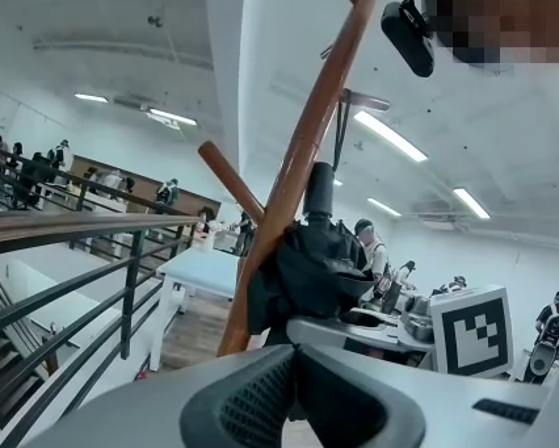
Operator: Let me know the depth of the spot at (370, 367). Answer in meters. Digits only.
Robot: 0.066
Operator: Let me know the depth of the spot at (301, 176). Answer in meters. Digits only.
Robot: 0.199
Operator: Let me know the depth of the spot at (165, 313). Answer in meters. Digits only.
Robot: 1.085
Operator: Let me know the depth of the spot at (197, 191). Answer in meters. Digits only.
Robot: 5.604
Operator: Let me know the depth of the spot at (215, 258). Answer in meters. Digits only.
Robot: 1.755
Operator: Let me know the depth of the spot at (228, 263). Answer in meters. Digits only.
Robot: 1.752
